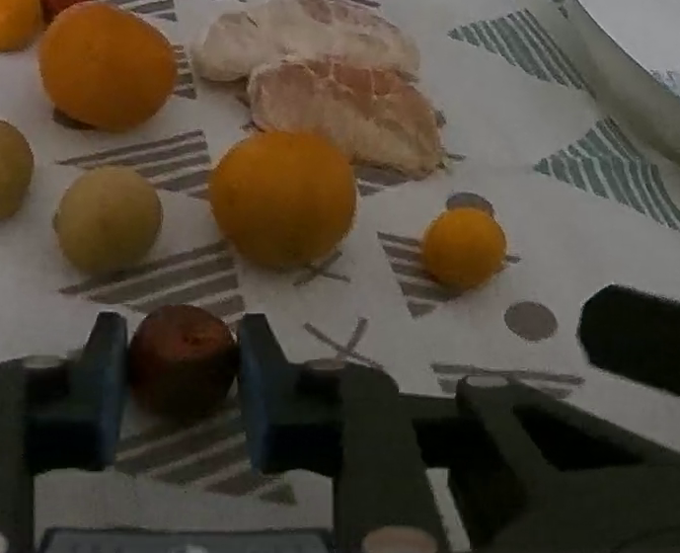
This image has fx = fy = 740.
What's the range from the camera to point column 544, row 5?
15 inches from the camera.
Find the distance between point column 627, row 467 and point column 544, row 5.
~14 inches
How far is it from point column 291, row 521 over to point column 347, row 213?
About 3 inches, straight-line.
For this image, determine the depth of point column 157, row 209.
Estimated at 7 inches.
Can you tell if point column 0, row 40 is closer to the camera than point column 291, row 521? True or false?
False.
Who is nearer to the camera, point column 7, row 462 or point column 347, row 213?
Closer: point column 7, row 462
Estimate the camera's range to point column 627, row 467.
Roughly 3 inches from the viewpoint.
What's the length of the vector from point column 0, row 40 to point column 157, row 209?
About 4 inches.
